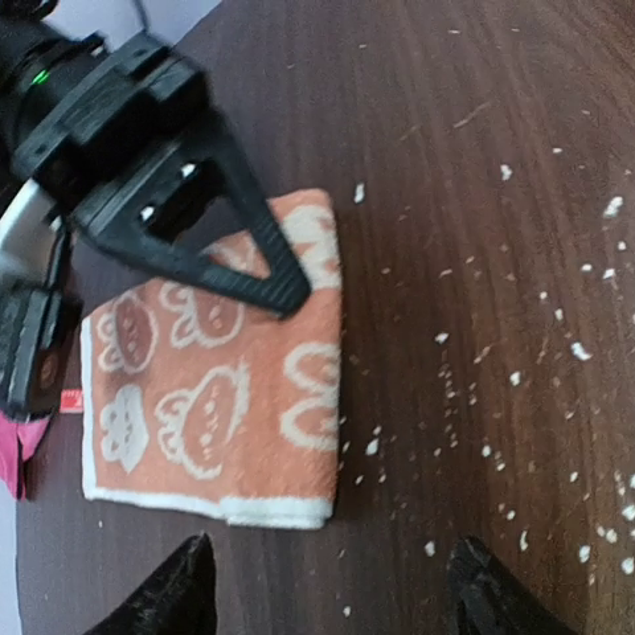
Prompt: If this photo were rotated 90 degrees clockwise, would the cloth at x=211, y=420 end up nearer the bottom or top?
Response: top

Prompt: If this photo were cut into a left photo and a right photo, which one, right or left, would the cloth at x=211, y=420 mostly fit into?
Response: left

